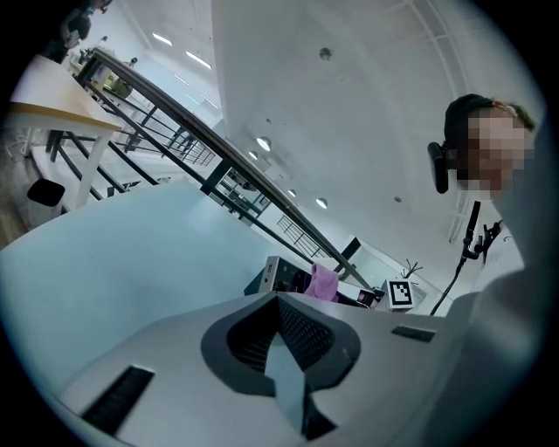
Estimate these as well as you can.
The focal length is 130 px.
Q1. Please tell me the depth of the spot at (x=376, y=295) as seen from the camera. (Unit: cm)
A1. About 24.1 centimeters

